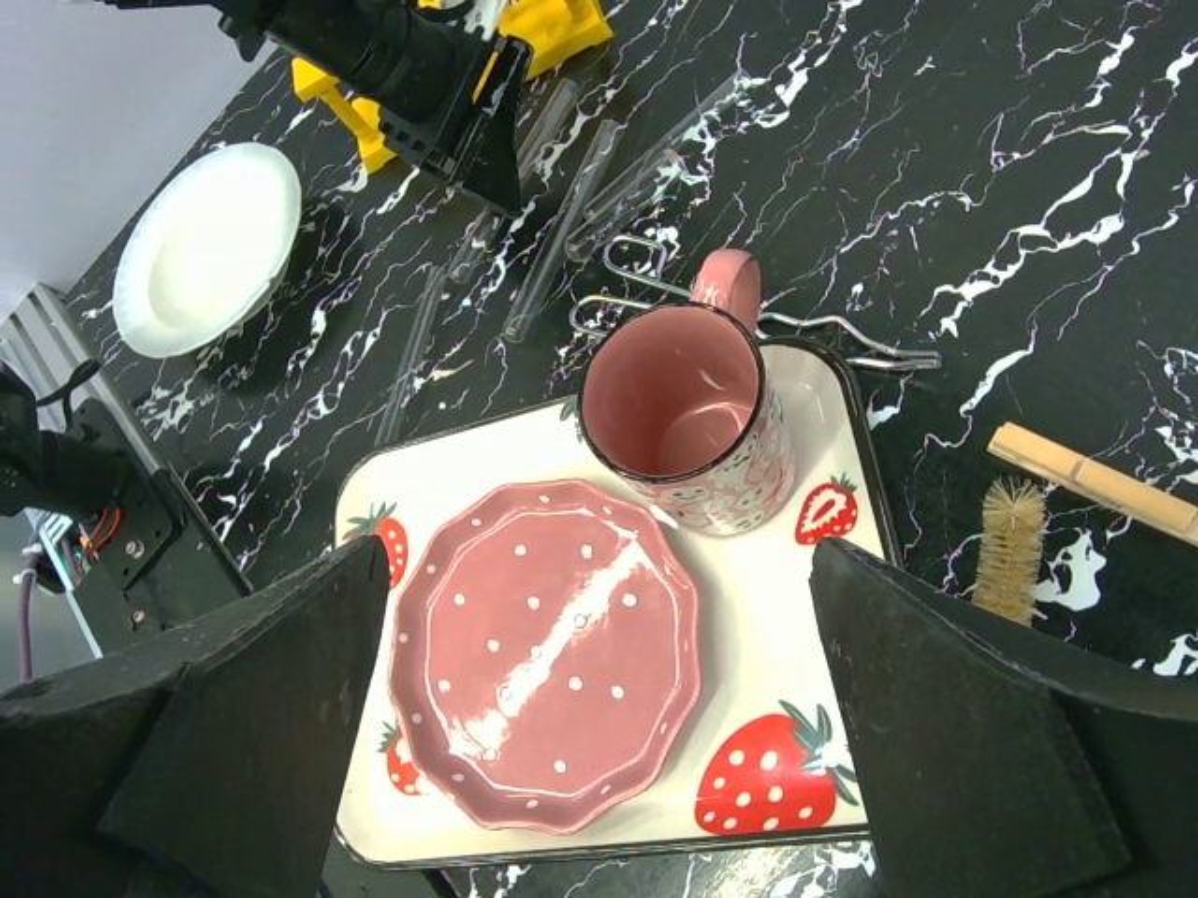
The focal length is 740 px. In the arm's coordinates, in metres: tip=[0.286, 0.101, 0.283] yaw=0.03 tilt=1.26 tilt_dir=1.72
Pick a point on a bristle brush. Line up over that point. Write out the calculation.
Bristle brush: at (1013, 509)
Spot straight below the gripper: (778, 664)
Error right in the image: about 0.122 m
Error up in the image: about 0.065 m
Image right, in the arm's axes = (cos(yaw), sin(yaw)) = (cos(0.03), sin(0.03)) = (1.000, 0.030)
Image up, in the arm's axes = (-sin(yaw), cos(yaw)) = (-0.030, 1.000)
Move = error right * image right + error up * image up = 0.122 * (1.000, 0.030) + 0.065 * (-0.030, 1.000) = (0.120, 0.069) m
Goal = tip + move = (0.286, 0.101) + (0.120, 0.069) = (0.406, 0.170) m
Distance to move = sqrt(0.120^2 + 0.069^2) = 0.138 m
Lined up before the move (within 0.02 m)? 0.138 >= 0.02, so no
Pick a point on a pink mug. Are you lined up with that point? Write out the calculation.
Pink mug: at (680, 406)
Spot straight below the gripper: (778, 664)
Error right in the image: about -0.040 m
Error up in the image: about 0.144 m
Image right, in the arm's axes = (cos(yaw), sin(yaw)) = (cos(0.03), sin(0.03)) = (1.000, 0.030)
Image up, in the arm's axes = (-sin(yaw), cos(yaw)) = (-0.030, 1.000)
Move = error right * image right + error up * image up = -0.040 * (1.000, 0.030) + 0.144 * (-0.030, 1.000) = (-0.044, 0.143) m
Goal = tip + move = (0.286, 0.101) + (-0.044, 0.143) = (0.242, 0.244) m
Distance to move = sqrt((-0.044)^2 + 0.143^2) = 0.150 m
Lined up (within 0.02 m)? 0.150 >= 0.02, so no
